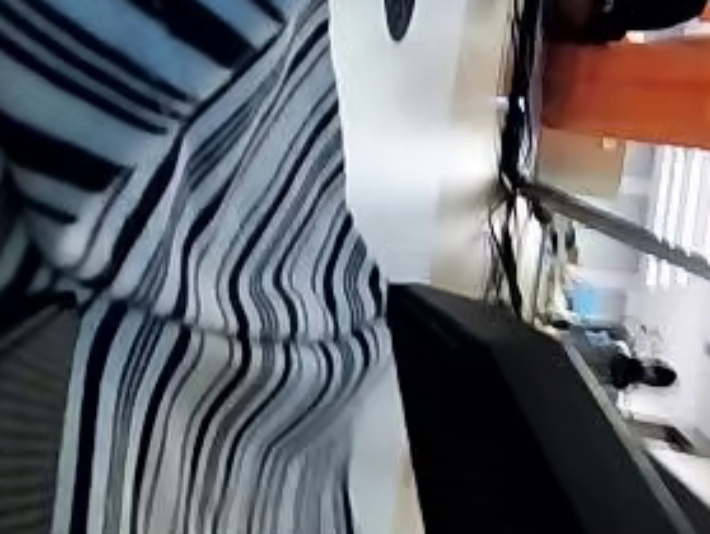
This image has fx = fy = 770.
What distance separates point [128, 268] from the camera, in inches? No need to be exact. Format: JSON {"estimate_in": 4}
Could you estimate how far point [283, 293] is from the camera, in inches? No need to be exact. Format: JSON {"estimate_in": 6}
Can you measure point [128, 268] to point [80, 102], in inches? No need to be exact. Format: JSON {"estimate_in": 1}
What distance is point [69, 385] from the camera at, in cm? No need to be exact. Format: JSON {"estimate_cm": 9}
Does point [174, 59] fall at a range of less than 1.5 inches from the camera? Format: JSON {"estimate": false}
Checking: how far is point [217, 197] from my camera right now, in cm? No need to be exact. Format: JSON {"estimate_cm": 13}
